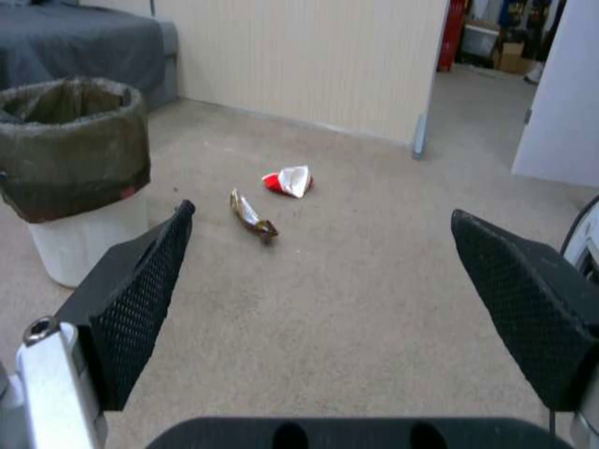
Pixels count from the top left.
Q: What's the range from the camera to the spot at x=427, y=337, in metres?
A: approx. 0.586 metres
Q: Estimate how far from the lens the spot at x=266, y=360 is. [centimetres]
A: approx. 52.3 centimetres
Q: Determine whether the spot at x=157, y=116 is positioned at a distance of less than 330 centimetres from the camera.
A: yes
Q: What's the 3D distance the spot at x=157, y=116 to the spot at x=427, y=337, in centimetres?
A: approx. 133.9 centimetres
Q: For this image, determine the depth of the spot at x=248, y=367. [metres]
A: approx. 0.511 metres
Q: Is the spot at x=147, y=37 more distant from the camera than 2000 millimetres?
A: no
